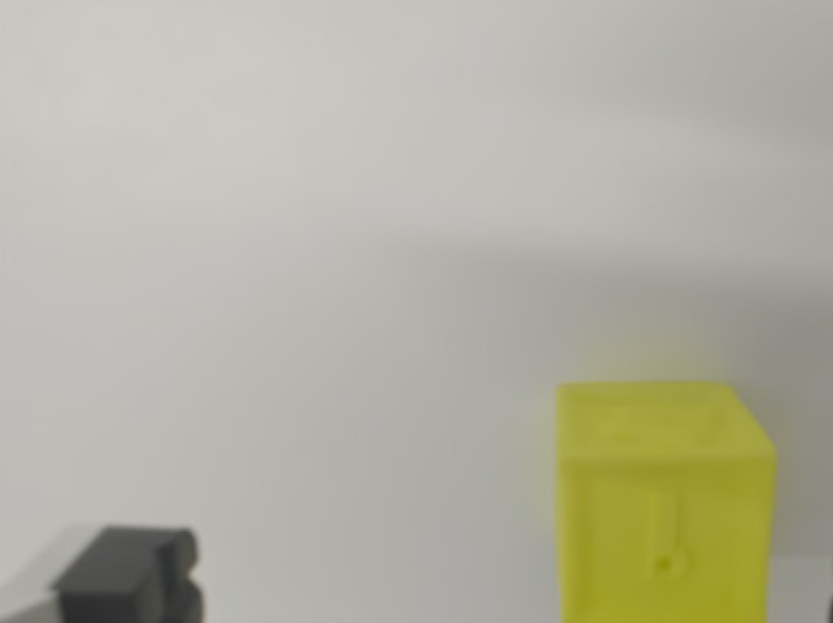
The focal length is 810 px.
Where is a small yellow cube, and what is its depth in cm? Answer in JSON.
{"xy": [665, 464], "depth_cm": 20.2}
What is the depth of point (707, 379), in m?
0.248
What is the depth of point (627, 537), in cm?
20.8
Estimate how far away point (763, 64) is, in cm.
22.1
